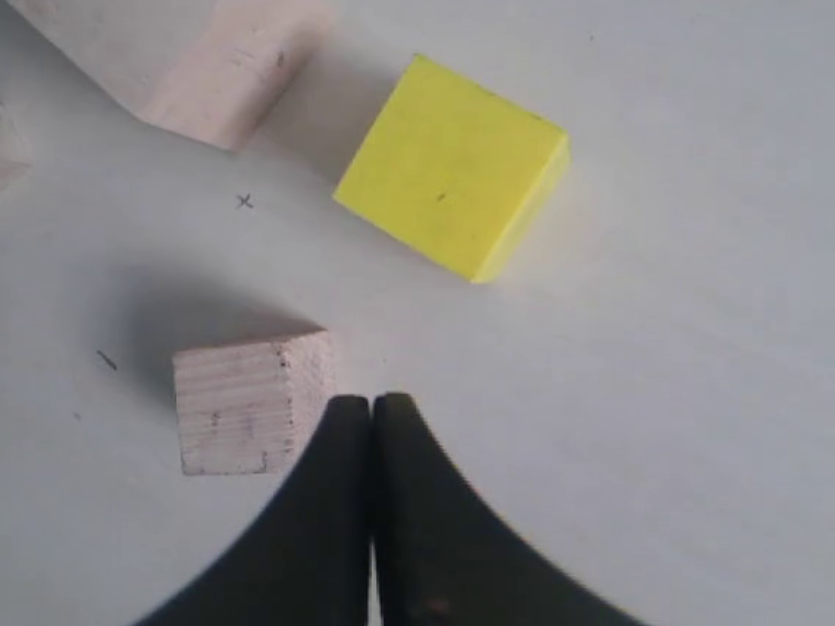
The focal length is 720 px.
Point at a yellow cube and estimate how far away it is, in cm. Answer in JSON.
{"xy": [454, 169], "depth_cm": 25.0}
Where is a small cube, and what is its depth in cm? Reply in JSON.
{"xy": [252, 400], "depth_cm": 28.0}
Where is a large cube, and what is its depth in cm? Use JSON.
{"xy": [193, 22], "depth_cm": 25.9}
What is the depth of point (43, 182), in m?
0.376
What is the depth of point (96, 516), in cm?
35.8
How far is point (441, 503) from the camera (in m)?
0.082
